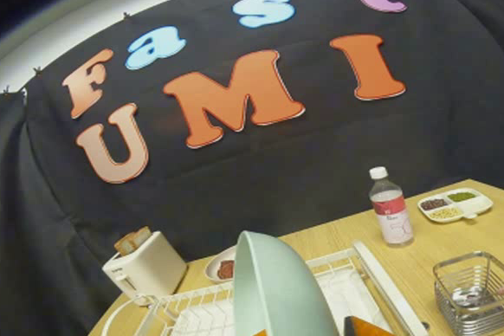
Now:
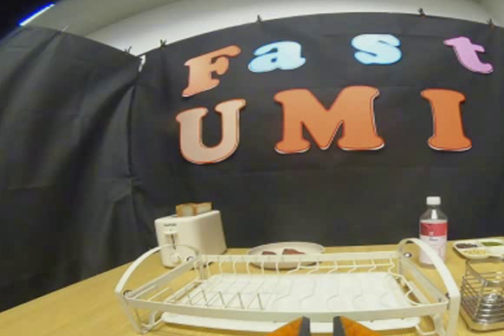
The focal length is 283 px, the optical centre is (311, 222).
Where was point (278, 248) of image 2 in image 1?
[236, 253]
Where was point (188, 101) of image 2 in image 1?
[80, 122]
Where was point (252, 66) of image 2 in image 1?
[130, 64]
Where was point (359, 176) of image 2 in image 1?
[288, 150]
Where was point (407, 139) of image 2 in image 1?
[329, 96]
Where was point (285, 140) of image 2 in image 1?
[194, 133]
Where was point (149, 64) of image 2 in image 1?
[32, 95]
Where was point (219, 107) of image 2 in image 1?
[112, 119]
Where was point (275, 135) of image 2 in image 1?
[181, 130]
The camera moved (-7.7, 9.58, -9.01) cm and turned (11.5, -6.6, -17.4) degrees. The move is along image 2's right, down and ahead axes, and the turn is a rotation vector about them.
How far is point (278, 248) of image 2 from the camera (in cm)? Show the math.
Match in image 1: (236, 253)
Lens distortion: too large to triangulate
Depth ≈ 81.8 cm
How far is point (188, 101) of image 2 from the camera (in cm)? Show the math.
Match in image 1: (80, 122)
Lens distortion: too large to triangulate
Depth ≈ 87.3 cm
